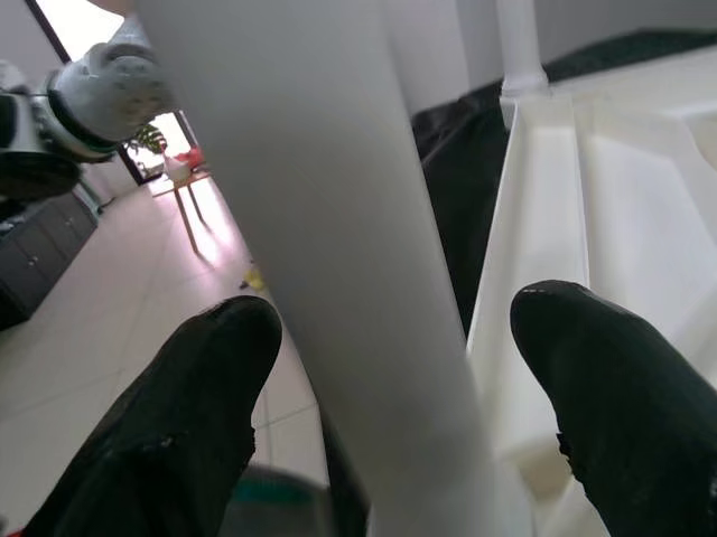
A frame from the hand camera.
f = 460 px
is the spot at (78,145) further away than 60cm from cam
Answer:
no
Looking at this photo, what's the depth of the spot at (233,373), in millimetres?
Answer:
80mm
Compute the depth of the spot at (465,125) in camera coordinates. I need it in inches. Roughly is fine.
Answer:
22in
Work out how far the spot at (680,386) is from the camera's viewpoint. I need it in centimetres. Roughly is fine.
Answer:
6cm
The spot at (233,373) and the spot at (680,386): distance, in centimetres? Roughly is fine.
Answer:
7cm
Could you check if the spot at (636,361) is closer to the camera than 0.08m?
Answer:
yes
